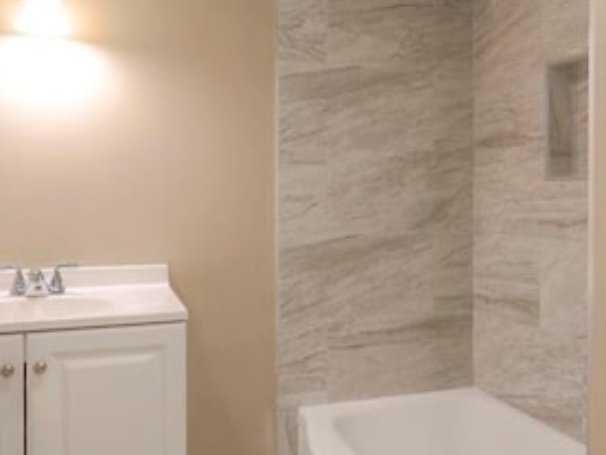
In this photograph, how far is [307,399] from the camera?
2416mm

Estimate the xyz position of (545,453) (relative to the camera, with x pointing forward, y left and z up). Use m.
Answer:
(2.01, -0.80, -0.74)

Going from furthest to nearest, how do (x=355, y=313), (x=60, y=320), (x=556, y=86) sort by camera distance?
(x=355, y=313) > (x=556, y=86) > (x=60, y=320)

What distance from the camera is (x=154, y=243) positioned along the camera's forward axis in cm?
227

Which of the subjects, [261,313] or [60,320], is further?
[261,313]

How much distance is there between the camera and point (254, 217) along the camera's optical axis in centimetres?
237

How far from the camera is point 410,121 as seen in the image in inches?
97.4

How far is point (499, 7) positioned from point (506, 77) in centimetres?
28

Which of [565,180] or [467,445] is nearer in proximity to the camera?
[565,180]

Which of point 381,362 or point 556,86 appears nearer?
point 556,86

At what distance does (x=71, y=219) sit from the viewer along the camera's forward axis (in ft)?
7.16

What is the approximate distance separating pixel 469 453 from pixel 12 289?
1728mm

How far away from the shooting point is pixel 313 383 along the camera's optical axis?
95.3 inches

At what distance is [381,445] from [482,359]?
55cm

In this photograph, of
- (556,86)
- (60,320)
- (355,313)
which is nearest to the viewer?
(60,320)

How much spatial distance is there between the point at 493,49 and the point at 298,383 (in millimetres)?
1509

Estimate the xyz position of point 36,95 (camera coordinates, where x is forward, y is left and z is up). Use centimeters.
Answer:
(213, 90, 45)

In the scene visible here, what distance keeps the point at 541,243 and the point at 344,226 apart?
737mm

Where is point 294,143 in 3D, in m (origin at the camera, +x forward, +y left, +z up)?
(2.37, 0.03, 0.33)

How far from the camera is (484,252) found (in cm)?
246

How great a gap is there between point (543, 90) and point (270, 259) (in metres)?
1.16

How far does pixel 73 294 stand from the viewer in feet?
6.98

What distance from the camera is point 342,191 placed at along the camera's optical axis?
2.42 meters
